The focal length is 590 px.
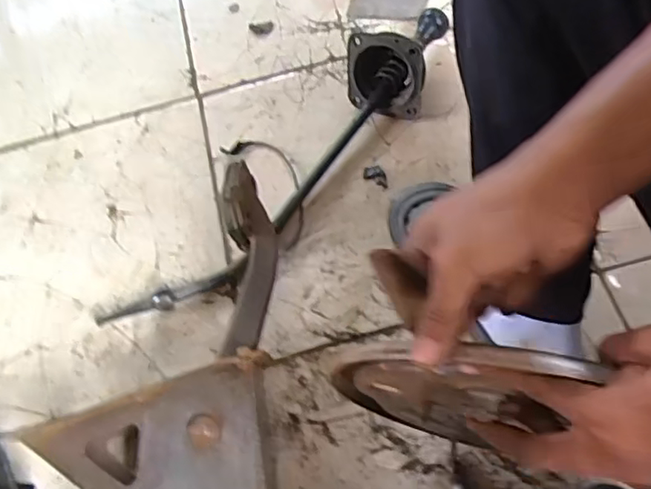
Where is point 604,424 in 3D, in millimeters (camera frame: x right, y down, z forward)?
(137, 88, 288)

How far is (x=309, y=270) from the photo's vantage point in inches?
27.21

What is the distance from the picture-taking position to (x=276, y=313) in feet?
2.188

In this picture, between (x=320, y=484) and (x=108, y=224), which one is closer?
(x=320, y=484)

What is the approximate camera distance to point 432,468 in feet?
1.920

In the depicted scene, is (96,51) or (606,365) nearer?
(606,365)

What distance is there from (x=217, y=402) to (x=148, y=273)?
0.210 m

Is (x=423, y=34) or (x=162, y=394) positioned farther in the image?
(x=423, y=34)

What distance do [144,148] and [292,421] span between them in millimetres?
408

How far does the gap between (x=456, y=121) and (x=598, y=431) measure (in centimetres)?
52.9

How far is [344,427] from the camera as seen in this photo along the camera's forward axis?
2.012 feet

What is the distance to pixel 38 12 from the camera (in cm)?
91.4

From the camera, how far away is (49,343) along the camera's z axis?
673 mm

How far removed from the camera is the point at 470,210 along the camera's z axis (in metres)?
0.325

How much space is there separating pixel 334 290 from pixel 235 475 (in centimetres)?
22.9

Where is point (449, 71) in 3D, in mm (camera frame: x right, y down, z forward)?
(170, -236, 802)

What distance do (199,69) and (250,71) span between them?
0.074m

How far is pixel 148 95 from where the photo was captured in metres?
0.811

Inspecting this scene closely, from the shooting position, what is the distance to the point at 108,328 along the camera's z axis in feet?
2.203

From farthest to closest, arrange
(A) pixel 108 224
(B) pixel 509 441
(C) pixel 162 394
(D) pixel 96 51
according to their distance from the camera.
(D) pixel 96 51
(A) pixel 108 224
(C) pixel 162 394
(B) pixel 509 441

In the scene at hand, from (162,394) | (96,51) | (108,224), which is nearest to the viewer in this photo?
(162,394)

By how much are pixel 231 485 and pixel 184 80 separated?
1.774ft

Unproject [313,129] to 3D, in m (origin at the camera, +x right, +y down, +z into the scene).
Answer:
(-0.016, -0.151, 0.772)
